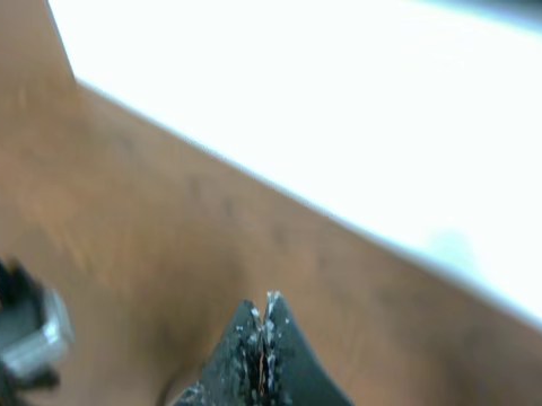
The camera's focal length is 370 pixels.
From where the picture was taken, pixel (313, 41) is about 0.502m away.
Going straight from pixel (165, 294) to pixel (110, 41) covers 0.555m.
Measured from the camera, the farther of pixel (125, 355) and pixel (110, 41) is pixel (110, 41).
The distance between the lens and pixel (165, 294) is 0.556m.
The direct distance between pixel (125, 355) and pixel (489, 195) works out to 0.539m.
Pixel (499, 362) appears at a camera distance of 0.530m.
